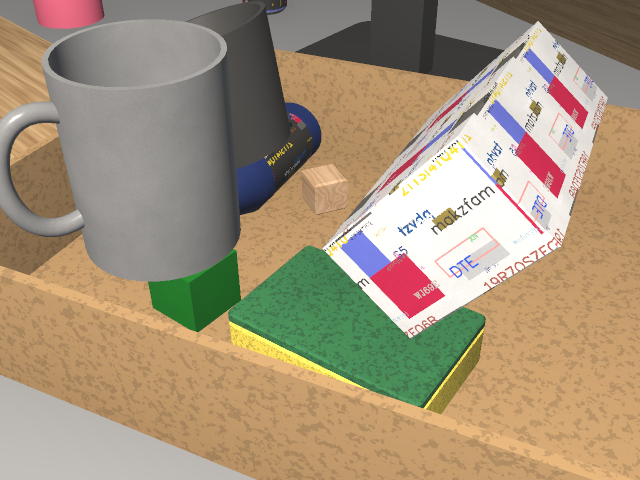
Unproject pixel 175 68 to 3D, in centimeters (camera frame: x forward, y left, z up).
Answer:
(39.5, 7.9, 9.4)

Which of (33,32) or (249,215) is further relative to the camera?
(33,32)

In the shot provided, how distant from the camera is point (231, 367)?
287 millimetres

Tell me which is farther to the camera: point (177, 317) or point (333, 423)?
point (177, 317)

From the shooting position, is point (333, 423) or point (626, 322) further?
point (626, 322)

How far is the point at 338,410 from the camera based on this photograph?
10.71 inches

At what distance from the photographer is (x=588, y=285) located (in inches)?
16.90

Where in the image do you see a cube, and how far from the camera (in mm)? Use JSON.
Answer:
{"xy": [324, 189], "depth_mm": 483}

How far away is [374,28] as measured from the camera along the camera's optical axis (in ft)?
2.20

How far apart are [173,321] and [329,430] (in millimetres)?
155

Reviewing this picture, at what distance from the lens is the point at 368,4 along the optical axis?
880 millimetres

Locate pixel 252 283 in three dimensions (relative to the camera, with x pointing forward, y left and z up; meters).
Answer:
(0.434, 0.041, -0.026)

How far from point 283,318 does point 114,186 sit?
10.4cm

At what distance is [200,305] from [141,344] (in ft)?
0.29

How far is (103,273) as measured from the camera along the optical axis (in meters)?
0.44

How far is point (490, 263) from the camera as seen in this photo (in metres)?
0.31

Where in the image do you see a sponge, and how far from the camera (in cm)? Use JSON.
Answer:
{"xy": [354, 334], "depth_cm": 35.0}

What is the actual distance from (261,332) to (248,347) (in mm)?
18

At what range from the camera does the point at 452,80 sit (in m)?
0.50
